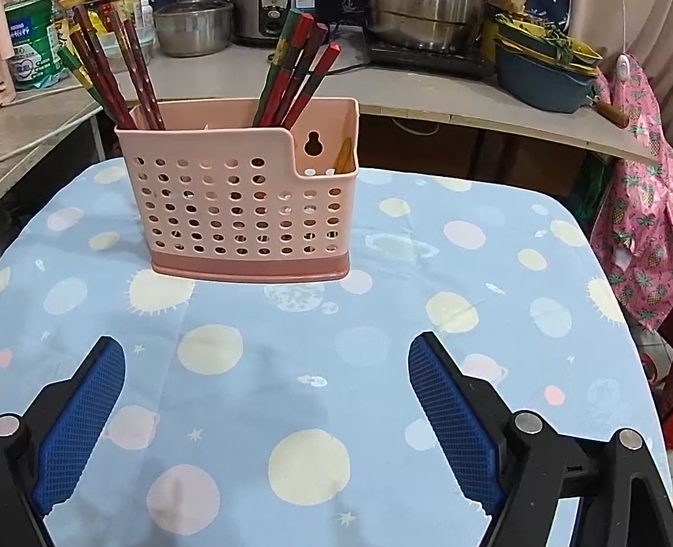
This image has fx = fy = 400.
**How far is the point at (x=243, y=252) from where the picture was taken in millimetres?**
336

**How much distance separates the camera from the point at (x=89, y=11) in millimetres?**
694

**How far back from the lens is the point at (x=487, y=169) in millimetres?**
803

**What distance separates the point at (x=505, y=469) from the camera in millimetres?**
73

